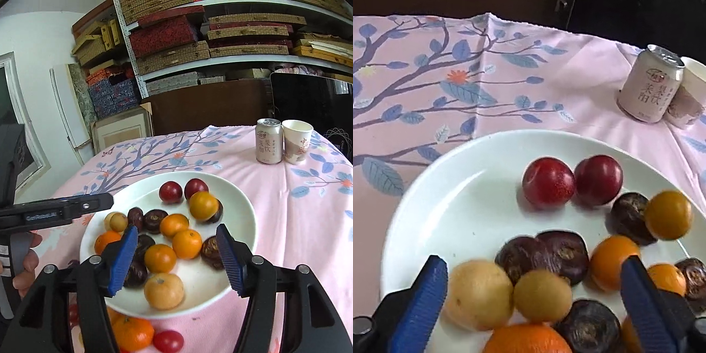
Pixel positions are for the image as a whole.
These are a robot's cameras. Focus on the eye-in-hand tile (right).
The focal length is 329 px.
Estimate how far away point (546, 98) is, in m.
0.377
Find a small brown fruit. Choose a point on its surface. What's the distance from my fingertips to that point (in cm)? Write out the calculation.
Where the fingertips would meet: pixel (532, 265), depth ≈ 13.1 cm
Small brown fruit: pixel (543, 296), depth ≈ 15.5 cm
Ahead = object depth − fingertip depth = 15.5 − 13.1 = 2.4 cm
Right of the fingertips ≈ 0.6 cm
Down from the fingertips ≈ 2.2 cm
Straight-line distance = √(ahead² + right² + down²) = √(2.4² + 0.6² + 2.2²) = 3.3 cm
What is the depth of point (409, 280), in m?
0.166
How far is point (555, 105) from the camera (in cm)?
37.3
